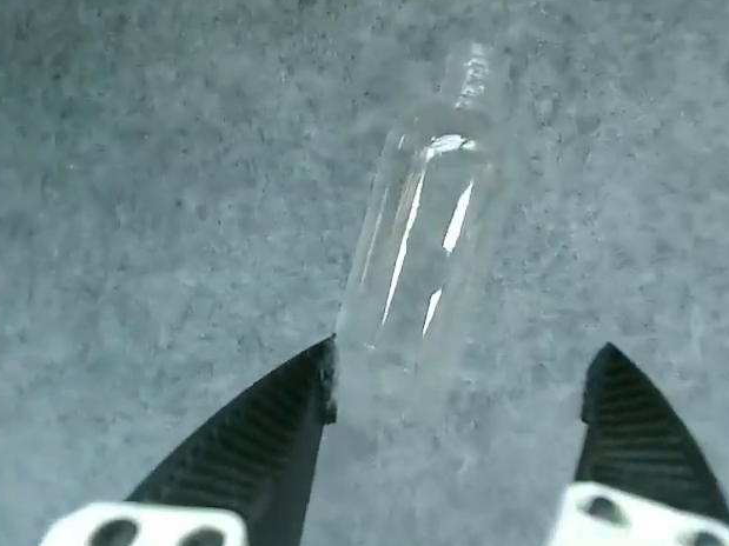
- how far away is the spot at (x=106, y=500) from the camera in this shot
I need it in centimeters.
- 22.6cm
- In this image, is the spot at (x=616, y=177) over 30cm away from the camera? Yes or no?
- No
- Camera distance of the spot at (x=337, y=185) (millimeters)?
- 182mm
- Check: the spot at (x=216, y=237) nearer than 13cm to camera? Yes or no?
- No
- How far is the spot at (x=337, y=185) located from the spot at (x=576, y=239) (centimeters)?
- 8.1cm
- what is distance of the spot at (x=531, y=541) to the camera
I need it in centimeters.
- 19.5cm
